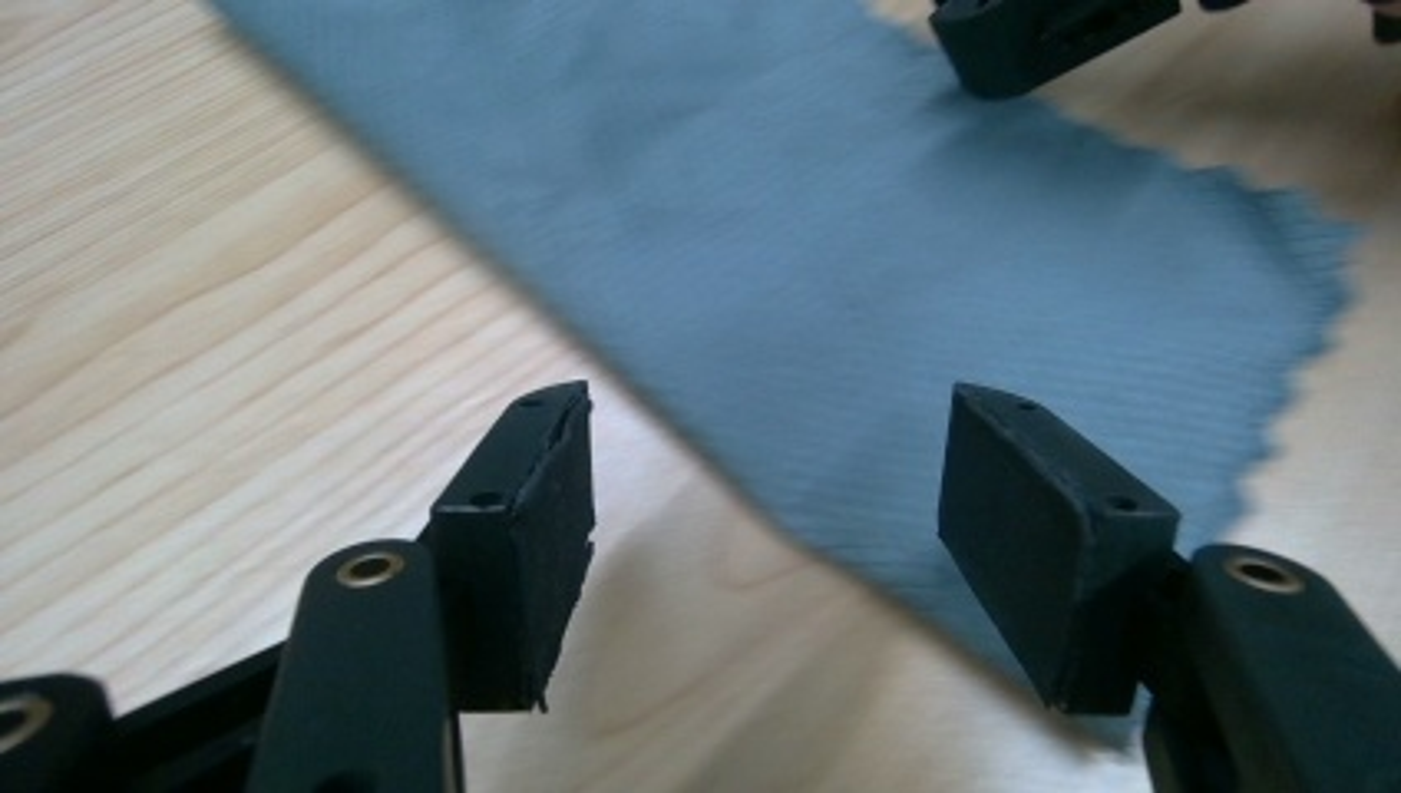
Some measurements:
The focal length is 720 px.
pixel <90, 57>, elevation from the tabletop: 0.000 m.
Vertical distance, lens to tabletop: 0.115 m.
